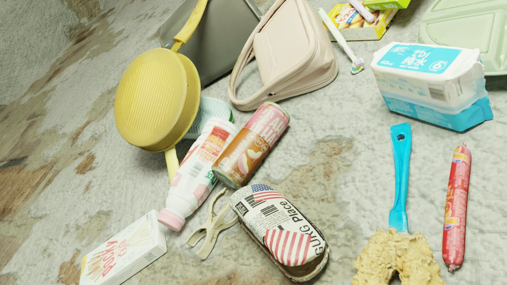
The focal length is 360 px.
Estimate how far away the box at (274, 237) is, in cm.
44.7
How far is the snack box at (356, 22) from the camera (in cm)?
69.9
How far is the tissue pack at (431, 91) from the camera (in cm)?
45.4
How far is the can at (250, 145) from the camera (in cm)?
58.4
